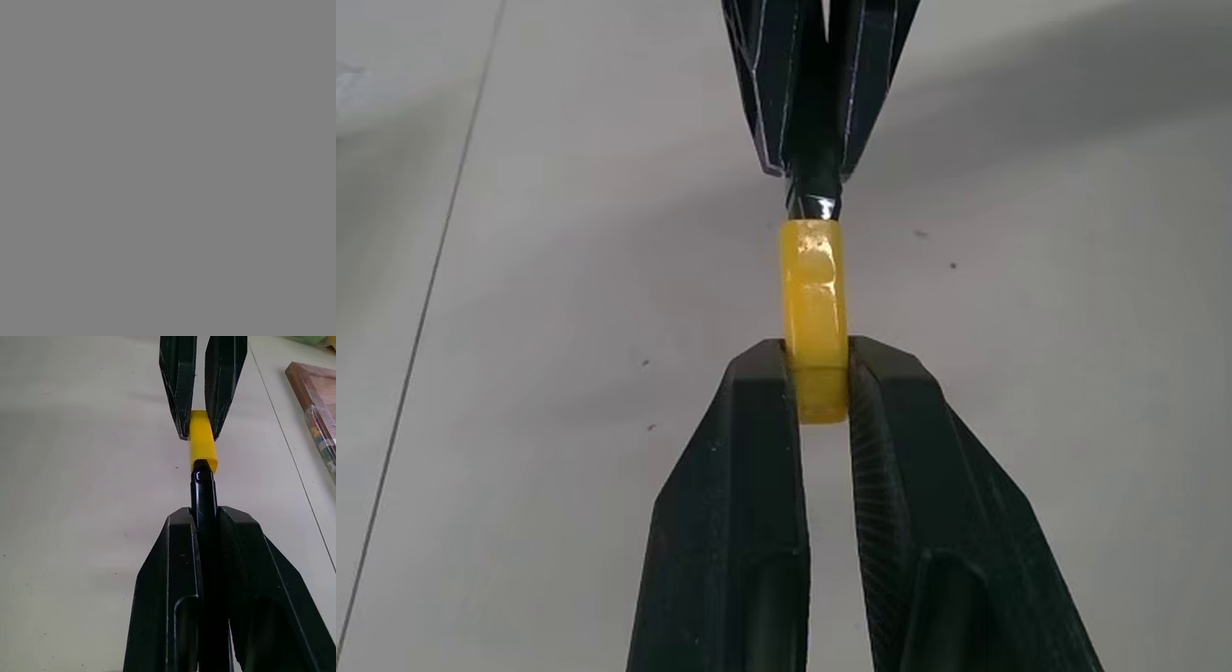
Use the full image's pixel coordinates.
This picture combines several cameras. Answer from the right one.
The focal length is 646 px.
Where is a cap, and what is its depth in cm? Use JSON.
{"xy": [816, 304], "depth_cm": 10.3}
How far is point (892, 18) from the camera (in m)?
0.120
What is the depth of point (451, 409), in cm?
24.4
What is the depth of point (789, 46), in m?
0.122
